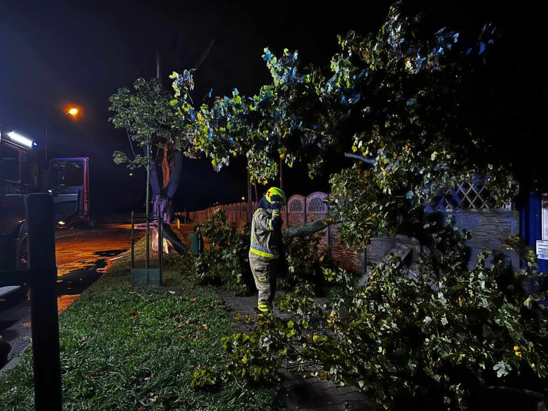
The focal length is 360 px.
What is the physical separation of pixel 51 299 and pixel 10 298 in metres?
7.19

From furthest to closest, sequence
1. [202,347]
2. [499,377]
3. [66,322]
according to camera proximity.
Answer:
[66,322] > [202,347] > [499,377]

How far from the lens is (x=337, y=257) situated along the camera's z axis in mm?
8867

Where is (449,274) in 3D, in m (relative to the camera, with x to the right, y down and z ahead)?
(1.81, 0.71, 3.75)

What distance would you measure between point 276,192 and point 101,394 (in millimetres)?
3238

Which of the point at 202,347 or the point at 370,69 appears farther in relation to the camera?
the point at 202,347

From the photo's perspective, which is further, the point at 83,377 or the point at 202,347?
the point at 202,347

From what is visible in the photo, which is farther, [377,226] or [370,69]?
[377,226]

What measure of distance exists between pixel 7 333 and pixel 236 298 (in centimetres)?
357

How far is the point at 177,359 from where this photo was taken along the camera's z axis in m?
3.90

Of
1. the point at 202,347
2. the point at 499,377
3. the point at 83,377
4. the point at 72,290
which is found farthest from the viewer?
the point at 72,290

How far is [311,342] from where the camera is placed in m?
3.08

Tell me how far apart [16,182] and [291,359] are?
262 inches

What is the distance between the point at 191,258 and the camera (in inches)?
353

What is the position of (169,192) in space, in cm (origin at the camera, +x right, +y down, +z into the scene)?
(-390, -47, 1361)

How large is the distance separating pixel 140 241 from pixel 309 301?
52.2 ft

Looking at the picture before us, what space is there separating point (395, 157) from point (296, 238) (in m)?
5.01

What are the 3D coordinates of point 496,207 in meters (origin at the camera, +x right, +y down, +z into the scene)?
(2.44, 0.02, 3.99)

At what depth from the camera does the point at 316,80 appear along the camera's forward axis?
3.15 metres

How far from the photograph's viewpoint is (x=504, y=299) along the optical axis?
2.72 m

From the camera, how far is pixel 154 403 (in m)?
3.09

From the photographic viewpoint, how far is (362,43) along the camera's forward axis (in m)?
3.26

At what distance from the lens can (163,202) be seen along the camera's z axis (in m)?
13.4
